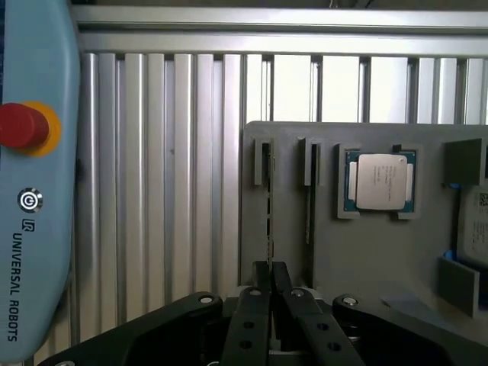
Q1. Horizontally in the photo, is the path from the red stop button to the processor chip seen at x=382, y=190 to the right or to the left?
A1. Right.

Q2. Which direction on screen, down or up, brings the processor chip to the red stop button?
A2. Up.

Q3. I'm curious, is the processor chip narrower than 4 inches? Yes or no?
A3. Yes.

